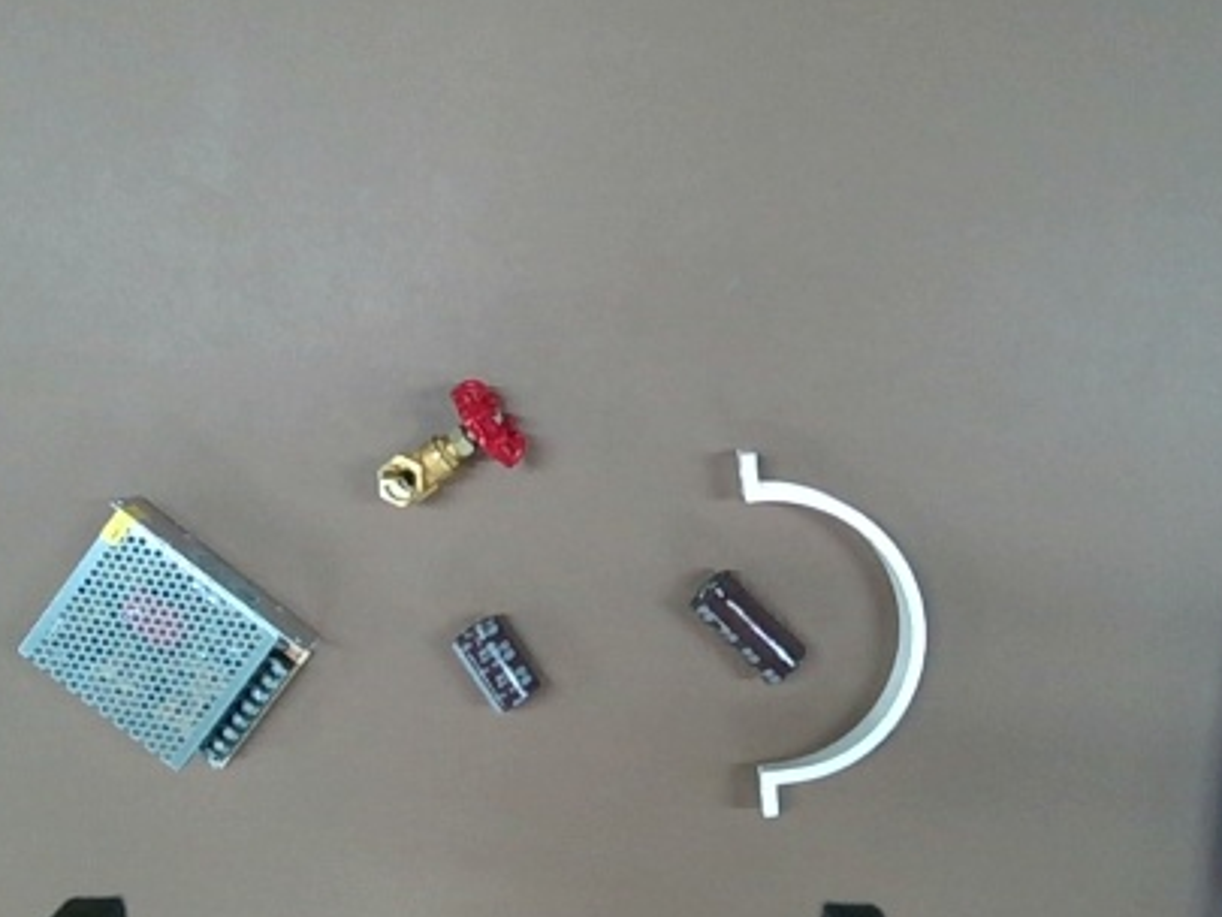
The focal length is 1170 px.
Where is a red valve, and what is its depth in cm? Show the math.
Pixel: (493, 429)
Endpoints: (454, 386), (523, 455)
Size in pixels = sqrt((523 - 454)^2 + (455 - 386)^2) = 98 px
Physical size ≈ 4.9 cm
Distance from the camera = focal length * physical size / size in pixels = 1170 * 4.9 / 98 = 58.5 cm
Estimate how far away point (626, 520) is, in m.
0.641
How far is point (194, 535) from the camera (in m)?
0.654
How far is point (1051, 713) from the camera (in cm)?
64.3
